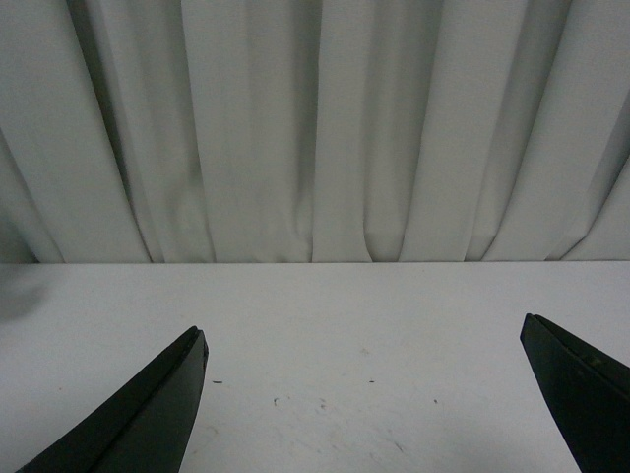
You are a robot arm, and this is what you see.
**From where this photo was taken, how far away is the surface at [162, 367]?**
I'd say 82 millimetres.

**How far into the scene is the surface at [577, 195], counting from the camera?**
Roughly 505 millimetres.

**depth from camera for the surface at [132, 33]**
Estimated at 412 millimetres.

